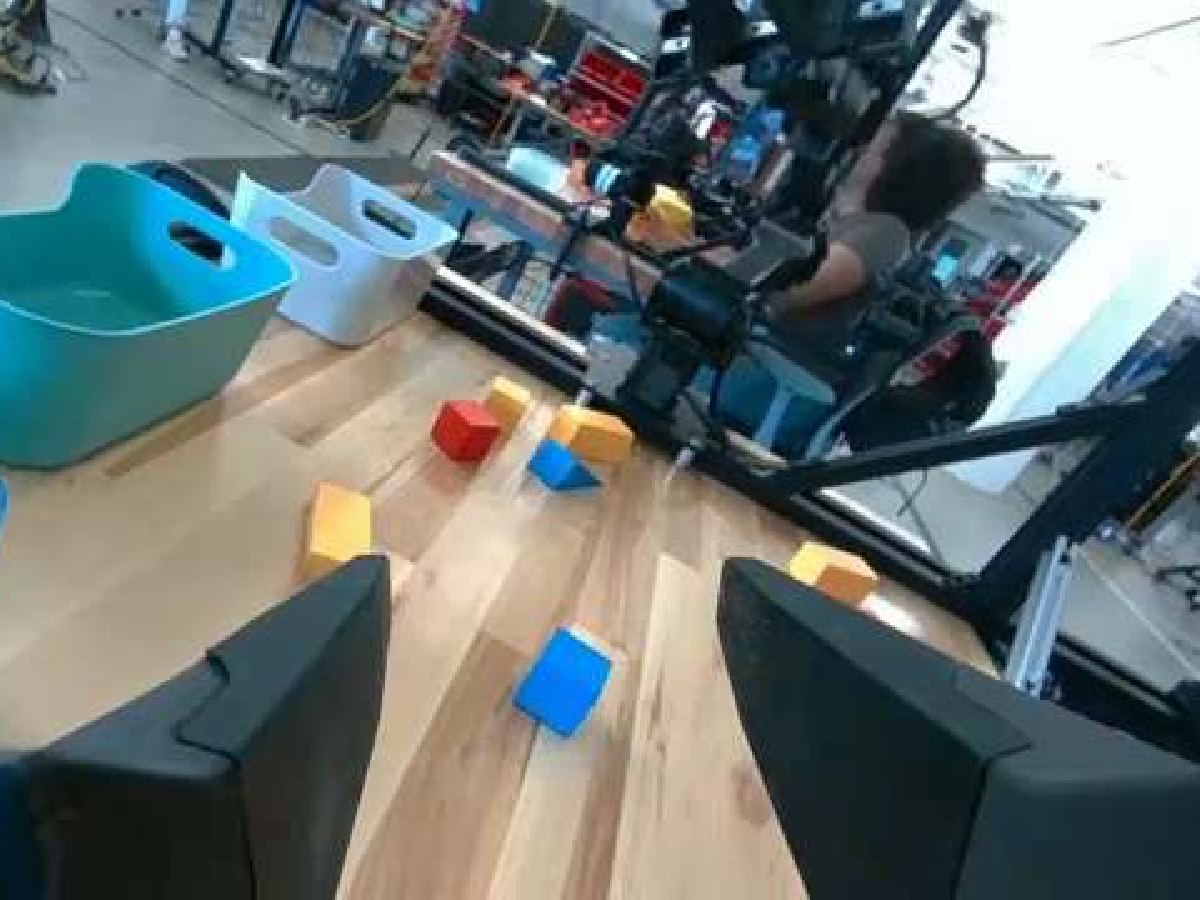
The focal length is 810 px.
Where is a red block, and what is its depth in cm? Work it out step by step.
Pixel: (466, 433)
Edges: (447, 456), (481, 406)
Size in the image = √((481 − 447)² + (456 − 406)²) = 60 px
Real size ≈ 4.0 cm
Distance from the camera = focal length × real size / size in the image = 810 × 4.0 / 60 = 54.0 cm
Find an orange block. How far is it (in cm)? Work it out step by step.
Pixel: (836, 563)
Edges: (799, 555), (873, 592)
Size in the image = √((873 − 799)² + (592 − 555)²) = 83 px
Real size ≈ 6.5 cm
Distance from the camera = focal length × real size / size in the image = 810 × 6.5 / 83 = 63.4 cm
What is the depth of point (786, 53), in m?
0.571
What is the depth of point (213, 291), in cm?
48.7
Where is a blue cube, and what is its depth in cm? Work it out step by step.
Pixel: (558, 691)
Edges: (541, 719), (589, 646)
Size in the image = √((589 − 541)² + (719 − 646)²) = 87 px
Real size ≈ 3.9 cm
Distance from the camera = focal length × real size / size in the image = 810 × 3.9 / 87 = 36.3 cm
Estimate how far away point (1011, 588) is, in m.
0.722
